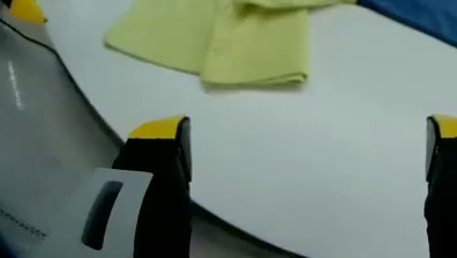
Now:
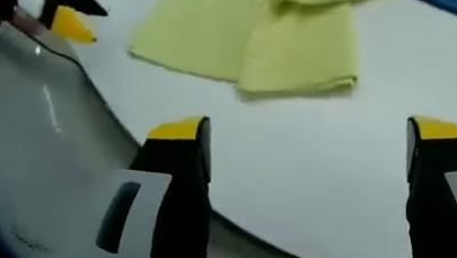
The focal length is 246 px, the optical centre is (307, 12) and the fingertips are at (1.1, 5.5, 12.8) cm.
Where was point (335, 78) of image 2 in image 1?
[287, 74]
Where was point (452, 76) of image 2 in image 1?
[397, 80]
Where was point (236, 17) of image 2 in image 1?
[203, 17]
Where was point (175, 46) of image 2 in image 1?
[148, 41]
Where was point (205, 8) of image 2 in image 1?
[177, 7]
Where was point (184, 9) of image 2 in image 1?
[157, 7]
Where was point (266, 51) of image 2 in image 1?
[228, 49]
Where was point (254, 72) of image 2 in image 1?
[217, 66]
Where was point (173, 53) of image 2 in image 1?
[145, 47]
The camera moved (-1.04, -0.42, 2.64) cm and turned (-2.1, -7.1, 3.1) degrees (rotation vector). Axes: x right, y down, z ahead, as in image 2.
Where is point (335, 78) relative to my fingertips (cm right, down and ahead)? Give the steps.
In image 1: (287, 74)
Lens distortion: too large to triangulate
Depth by eye ≈ 19.5 cm
Right of the camera ≈ 2.3 cm
Down from the camera ≈ 5.4 cm
Offset = (right, down, depth) - fingertips = (2.3, 5.4, 19.5) - (1.1, 5.5, 12.8) = (1.2, -0.1, 6.7) cm
Would closing now pinch that exact spot? no
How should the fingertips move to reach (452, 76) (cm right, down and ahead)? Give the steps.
In image 1: (397, 80)
Lens distortion: too large to triangulate
Depth by eye ≈ 18.7 cm
Right of the camera ≈ 13.1 cm
Down from the camera ≈ 5.8 cm
Offset = (right, down, depth) - fingertips = (13.1, 5.8, 18.7) - (1.1, 5.5, 12.8) = (12.0, 0.3, 5.9) cm
Would closing now pinch that exact spot? no
